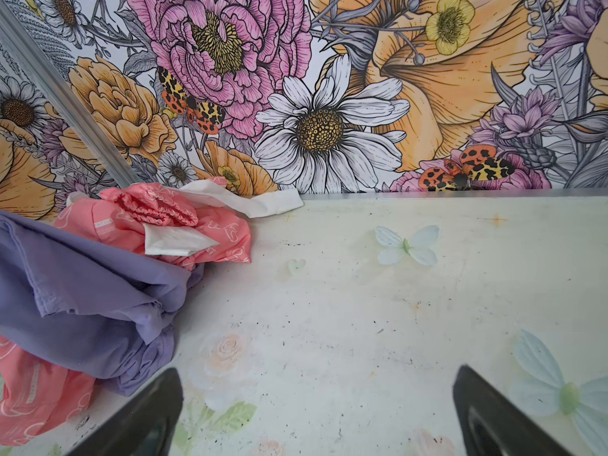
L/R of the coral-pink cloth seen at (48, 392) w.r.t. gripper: left
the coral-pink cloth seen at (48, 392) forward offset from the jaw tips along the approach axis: 13.2 centimeters
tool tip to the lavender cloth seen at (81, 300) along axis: 17.2 centimeters
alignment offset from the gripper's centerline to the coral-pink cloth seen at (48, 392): left 29.3 centimeters; down 19.9 centimeters
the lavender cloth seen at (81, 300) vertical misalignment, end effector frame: down 11.3 centimeters
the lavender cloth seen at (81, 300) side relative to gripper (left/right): left
